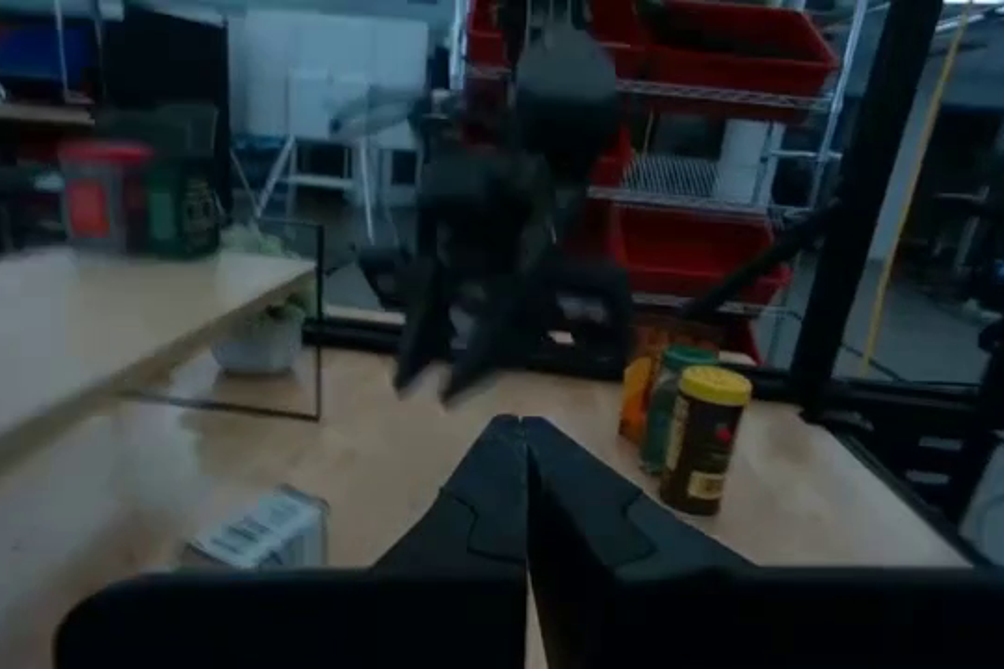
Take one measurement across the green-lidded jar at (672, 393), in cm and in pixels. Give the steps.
True span: about 10.6 cm
Edge pixels: (640, 456), (695, 349)
Apparent span = sqrt((695 - 640)^2 + (456 - 349)^2) = 120 px
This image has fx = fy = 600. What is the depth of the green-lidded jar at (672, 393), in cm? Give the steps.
Depth = focal length * true span / apparent span = 600 * 10.6 / 120 = 53.0 cm
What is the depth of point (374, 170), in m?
4.327
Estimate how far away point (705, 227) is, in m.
2.059
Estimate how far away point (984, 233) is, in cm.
414.1
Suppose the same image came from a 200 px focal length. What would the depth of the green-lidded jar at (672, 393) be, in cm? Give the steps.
Depth = focal length * true span / apparent span = 200 * 10.6 / 120 = 17.7 cm
